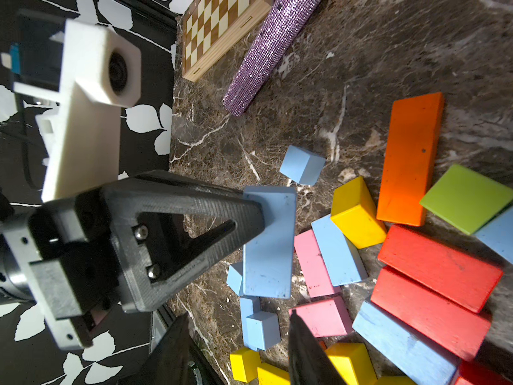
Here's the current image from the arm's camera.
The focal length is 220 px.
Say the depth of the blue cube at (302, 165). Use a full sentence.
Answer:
In this image, the depth of the blue cube at (302, 165) is roughly 22.1 cm.
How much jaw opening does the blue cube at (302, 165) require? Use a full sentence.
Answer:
The true width of the blue cube at (302, 165) is 4.1 cm.
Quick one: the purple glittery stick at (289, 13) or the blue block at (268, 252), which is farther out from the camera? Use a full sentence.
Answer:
Of the blue block at (268, 252) and the purple glittery stick at (289, 13), the one sitting further away is the purple glittery stick.
